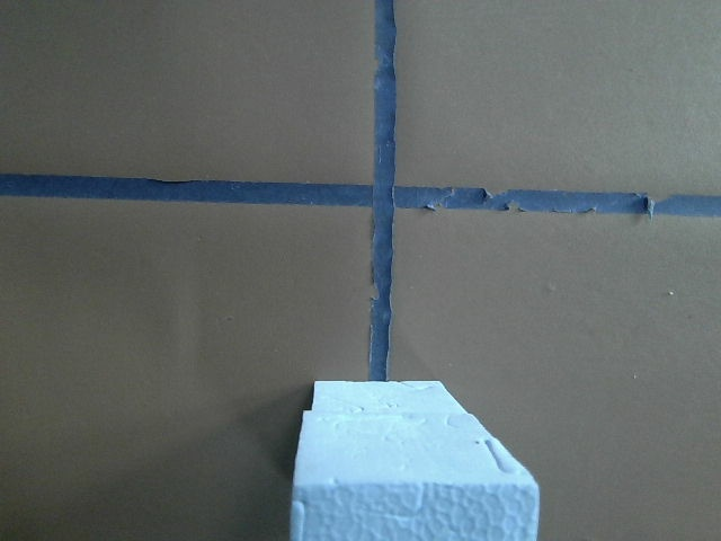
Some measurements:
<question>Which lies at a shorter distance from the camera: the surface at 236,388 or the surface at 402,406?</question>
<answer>the surface at 402,406</answer>
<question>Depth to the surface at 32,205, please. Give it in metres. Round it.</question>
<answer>0.23m</answer>
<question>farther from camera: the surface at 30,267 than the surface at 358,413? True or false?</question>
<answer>true</answer>
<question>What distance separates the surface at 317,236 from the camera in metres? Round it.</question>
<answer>0.24m</answer>
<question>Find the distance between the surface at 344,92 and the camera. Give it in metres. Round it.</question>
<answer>0.24m</answer>
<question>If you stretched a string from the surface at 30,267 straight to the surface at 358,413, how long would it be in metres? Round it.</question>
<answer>0.16m</answer>
